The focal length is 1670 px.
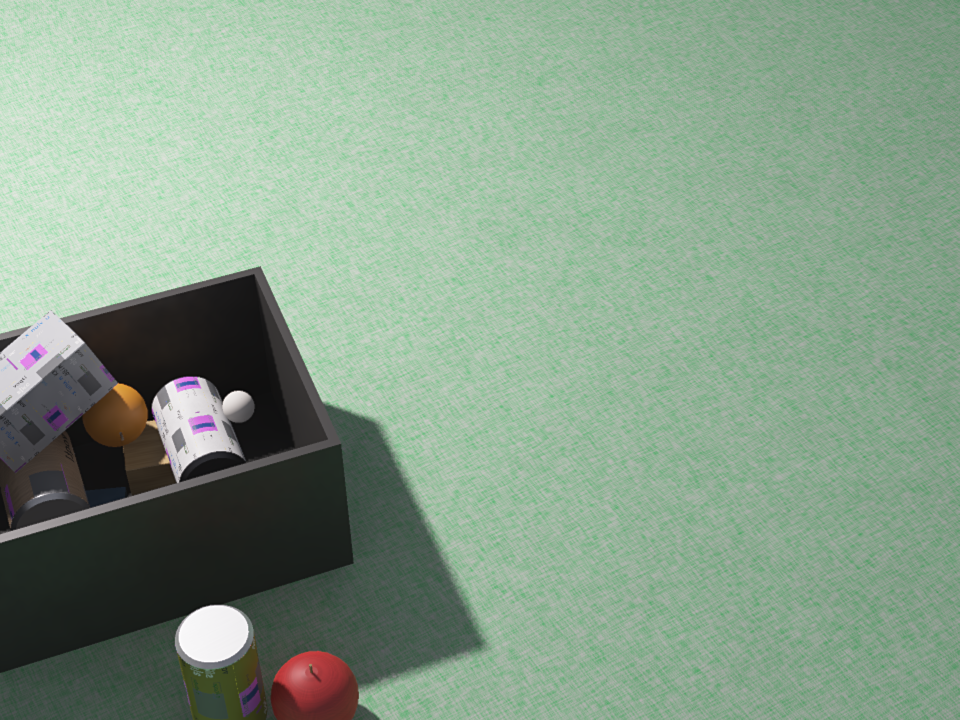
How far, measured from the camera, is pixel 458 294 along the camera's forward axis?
1881 mm

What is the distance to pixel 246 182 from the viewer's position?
6.664 ft

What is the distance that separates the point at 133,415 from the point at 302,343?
27.7 cm

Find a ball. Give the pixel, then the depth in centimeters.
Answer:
[238,406], 157.1 centimeters

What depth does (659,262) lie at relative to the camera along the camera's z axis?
6.283ft

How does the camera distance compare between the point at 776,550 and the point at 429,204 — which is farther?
the point at 429,204

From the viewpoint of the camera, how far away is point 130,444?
163.1 cm

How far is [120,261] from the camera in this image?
1.93m

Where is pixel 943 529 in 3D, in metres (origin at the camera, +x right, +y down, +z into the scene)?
(0.452, 0.165, 1.626)

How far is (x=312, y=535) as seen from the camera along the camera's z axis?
1556 mm

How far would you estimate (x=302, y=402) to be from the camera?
5.180ft

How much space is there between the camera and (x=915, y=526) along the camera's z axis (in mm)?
1630

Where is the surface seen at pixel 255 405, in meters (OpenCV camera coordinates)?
(-0.237, 0.048, 1.756)

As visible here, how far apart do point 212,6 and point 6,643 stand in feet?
3.63

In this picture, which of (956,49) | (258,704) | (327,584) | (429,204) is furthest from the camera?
(956,49)

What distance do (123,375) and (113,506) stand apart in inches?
10.51

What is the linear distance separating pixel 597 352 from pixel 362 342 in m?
0.26

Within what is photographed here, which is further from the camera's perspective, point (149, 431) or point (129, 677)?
point (149, 431)
